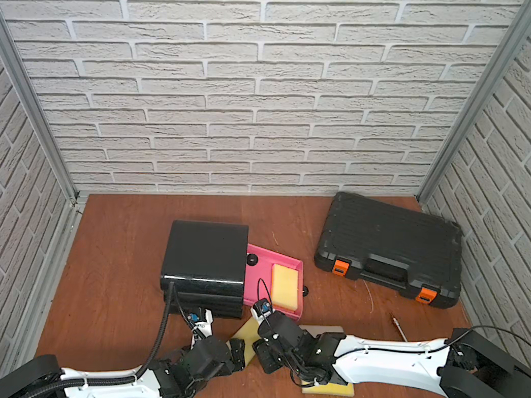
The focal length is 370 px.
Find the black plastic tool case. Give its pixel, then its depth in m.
(414, 253), 1.000 m
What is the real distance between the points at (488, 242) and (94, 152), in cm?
115.1
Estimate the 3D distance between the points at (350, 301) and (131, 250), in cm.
64.0
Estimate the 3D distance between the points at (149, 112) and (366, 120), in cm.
62.6
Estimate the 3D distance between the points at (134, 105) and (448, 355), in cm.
92.8
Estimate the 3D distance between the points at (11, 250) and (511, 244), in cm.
122.8
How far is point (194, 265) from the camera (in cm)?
83.6
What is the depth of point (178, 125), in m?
1.079
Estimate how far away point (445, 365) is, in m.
0.472
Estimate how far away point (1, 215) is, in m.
0.886
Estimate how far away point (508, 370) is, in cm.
46.6
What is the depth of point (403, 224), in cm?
106.6
